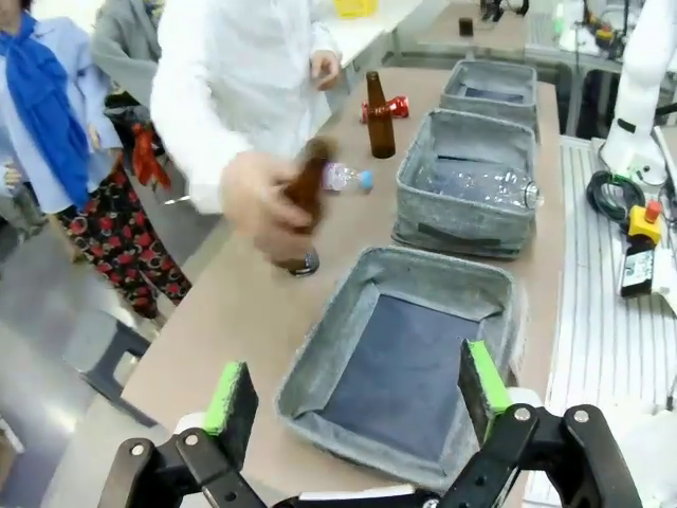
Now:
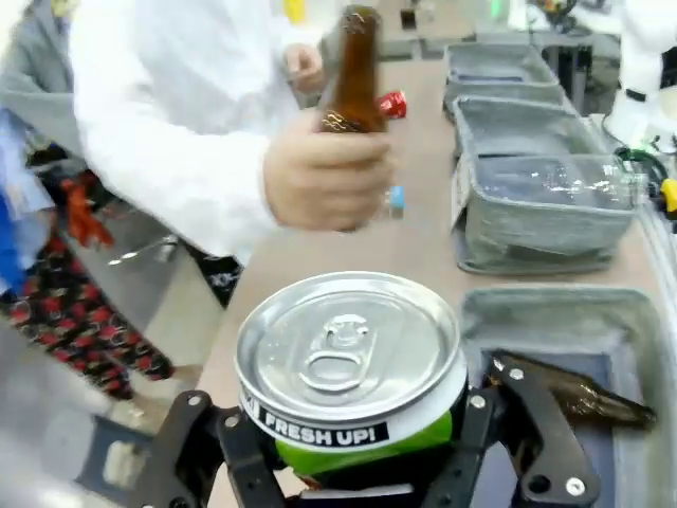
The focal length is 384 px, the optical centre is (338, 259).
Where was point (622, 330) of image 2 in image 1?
[496, 306]
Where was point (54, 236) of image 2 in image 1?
[118, 170]
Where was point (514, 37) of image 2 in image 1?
[560, 56]
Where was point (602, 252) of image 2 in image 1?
[505, 244]
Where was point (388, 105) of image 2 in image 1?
[394, 106]
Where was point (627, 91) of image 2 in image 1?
[619, 120]
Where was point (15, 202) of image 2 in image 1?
[89, 139]
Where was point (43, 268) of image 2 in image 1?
[104, 193]
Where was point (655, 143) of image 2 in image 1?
[641, 172]
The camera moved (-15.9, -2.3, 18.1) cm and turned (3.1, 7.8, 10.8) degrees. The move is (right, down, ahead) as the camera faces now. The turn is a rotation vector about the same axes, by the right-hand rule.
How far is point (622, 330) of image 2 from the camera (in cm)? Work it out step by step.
Same point in image 1: (496, 306)
Lens distortion: too large to triangulate
Estimated depth ≈ 34.5 cm
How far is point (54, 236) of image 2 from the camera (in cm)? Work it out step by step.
Same point in image 1: (118, 170)
Lens distortion: too large to triangulate
Estimated depth ≈ 85.7 cm
